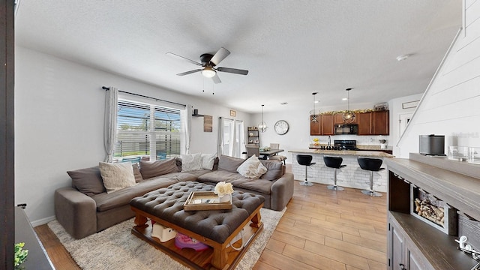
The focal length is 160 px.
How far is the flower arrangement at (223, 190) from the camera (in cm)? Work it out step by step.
Opposite edges: (213, 190), (233, 190)
Physical size ≈ 22.8 cm
Size in pixels = 233 − 213 = 20 px
Distance = focal length × physical size ÷ size in pixels = 160 × 22.8 ÷ 20 = 182.4 cm
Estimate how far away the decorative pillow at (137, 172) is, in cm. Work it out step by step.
Opposite edges: (134, 163), (140, 182)
Physical size ≈ 37.6 cm
Size in pixels = √((140 − 134)² + (182 − 163)²) = 20 px
Distance = focal length × physical size ÷ size in pixels = 160 × 37.6 ÷ 20 = 300.8 cm
